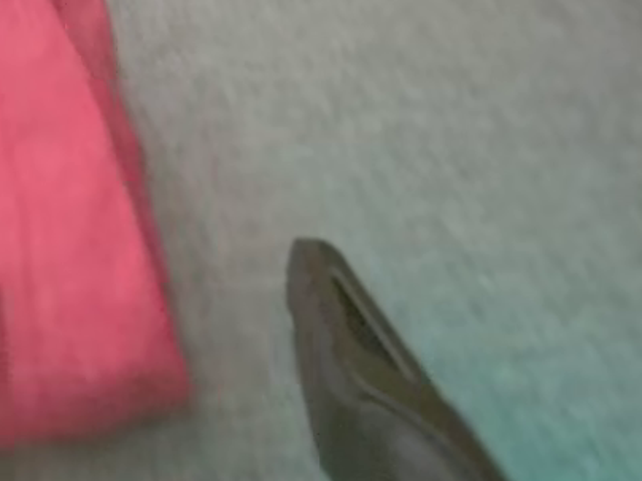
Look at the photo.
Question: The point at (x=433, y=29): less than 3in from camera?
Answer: no

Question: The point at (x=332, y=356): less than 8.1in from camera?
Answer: yes

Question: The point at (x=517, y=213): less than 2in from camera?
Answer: no

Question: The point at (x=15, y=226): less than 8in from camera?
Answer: yes

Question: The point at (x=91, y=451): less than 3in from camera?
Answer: no

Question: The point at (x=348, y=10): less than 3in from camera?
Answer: no

